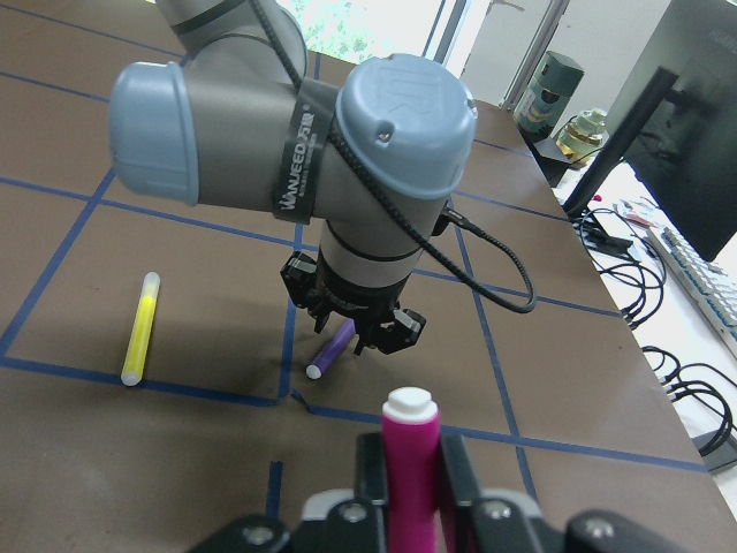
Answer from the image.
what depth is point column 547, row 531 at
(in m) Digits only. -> 0.115
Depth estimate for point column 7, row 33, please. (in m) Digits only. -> 0.848
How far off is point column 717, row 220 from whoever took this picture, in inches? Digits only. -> 33.0
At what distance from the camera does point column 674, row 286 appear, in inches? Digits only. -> 41.2
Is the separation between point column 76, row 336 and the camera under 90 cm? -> Yes.
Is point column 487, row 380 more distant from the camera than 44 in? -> No.
